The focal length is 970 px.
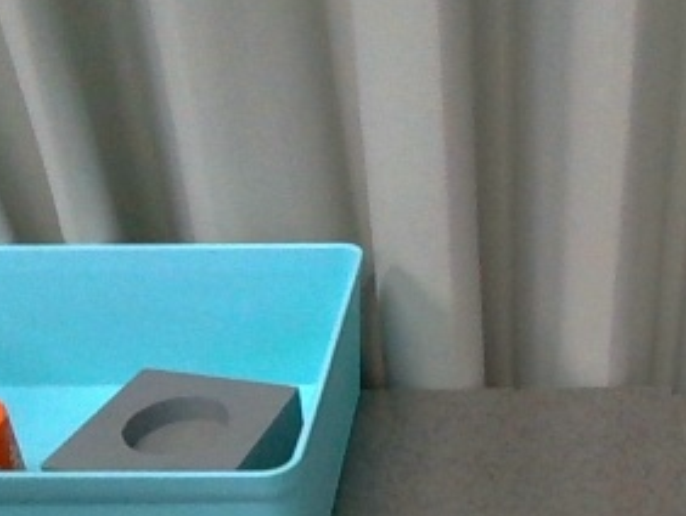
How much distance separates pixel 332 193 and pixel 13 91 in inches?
7.89

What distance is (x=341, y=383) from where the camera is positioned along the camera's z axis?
540 millimetres

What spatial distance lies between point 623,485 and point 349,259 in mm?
222

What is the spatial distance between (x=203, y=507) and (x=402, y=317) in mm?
255

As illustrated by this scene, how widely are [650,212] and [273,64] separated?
0.249m

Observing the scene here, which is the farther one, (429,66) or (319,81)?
(319,81)

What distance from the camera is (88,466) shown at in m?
0.457

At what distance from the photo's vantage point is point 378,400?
639mm

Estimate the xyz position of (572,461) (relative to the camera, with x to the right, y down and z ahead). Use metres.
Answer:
(0.137, 0.121, 0.559)

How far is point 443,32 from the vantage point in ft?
1.823

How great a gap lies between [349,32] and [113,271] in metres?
0.211

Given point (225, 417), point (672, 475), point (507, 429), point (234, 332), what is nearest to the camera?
point (225, 417)

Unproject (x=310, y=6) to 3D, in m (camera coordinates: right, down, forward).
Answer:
(-0.017, -0.147, 0.604)

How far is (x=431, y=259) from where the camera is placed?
61.8 cm

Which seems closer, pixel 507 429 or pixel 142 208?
pixel 507 429

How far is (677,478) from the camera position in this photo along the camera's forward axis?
0.534 metres

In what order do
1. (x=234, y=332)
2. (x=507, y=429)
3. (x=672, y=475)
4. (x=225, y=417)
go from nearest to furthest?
(x=225, y=417) < (x=672, y=475) < (x=507, y=429) < (x=234, y=332)

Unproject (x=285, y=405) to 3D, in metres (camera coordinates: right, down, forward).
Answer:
(-0.028, 0.074, 0.492)

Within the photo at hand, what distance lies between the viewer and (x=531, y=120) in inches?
23.60

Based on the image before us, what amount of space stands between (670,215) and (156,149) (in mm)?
334

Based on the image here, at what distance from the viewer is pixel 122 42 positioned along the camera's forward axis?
0.635 m

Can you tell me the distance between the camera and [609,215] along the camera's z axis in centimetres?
58.9

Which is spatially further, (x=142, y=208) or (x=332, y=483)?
(x=142, y=208)
